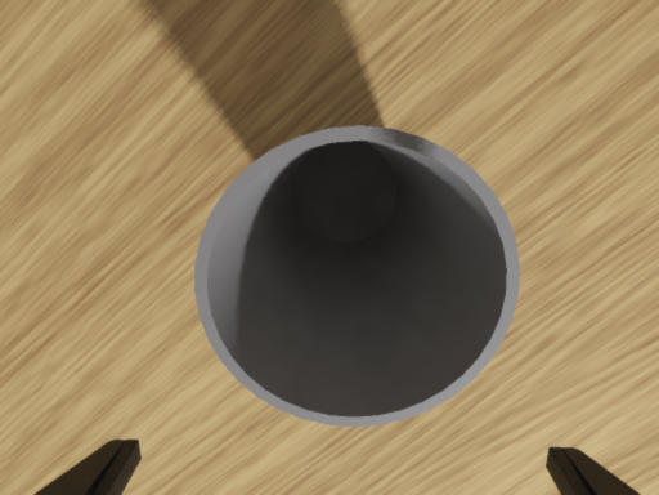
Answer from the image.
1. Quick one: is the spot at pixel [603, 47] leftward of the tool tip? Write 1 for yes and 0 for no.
0
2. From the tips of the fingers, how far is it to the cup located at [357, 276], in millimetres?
115 mm
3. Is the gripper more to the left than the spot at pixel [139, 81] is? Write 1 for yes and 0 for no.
0
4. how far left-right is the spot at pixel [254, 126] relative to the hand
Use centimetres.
left 3.9 cm
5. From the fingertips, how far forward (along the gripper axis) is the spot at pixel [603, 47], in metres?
0.153 m
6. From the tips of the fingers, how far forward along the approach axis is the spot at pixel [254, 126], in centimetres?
15.0 cm
